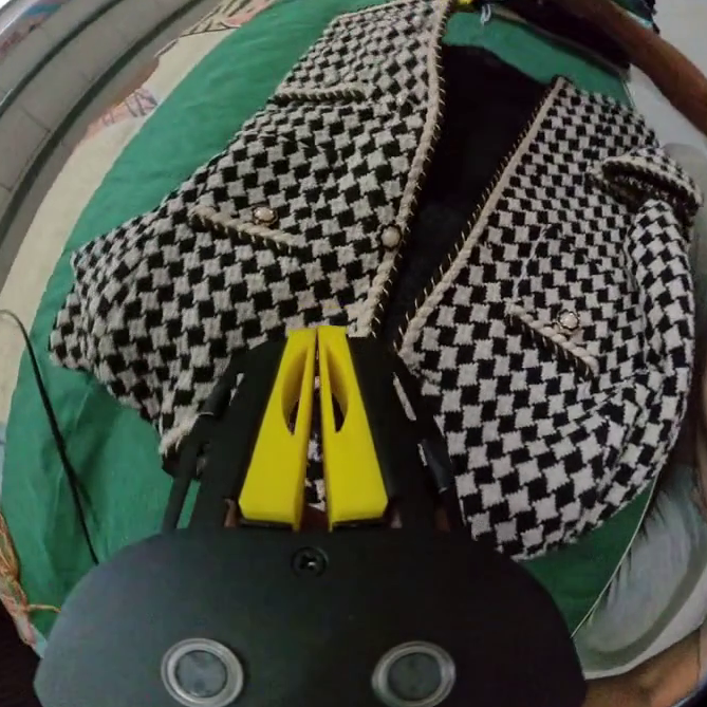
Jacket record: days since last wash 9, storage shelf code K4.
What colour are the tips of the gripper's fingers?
The tips of the gripper's fingers are yellow.

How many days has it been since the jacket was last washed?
9 days

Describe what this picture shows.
A gripper points at a checked jacket with braided trim and round buttons, spread out on fabric.

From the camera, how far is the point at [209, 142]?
I'd estimate 26.3 centimetres.

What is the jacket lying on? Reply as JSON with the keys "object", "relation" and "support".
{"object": "jacket", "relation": "on", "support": "green cloth"}

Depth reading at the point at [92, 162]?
Somewhere near 28.3 centimetres.

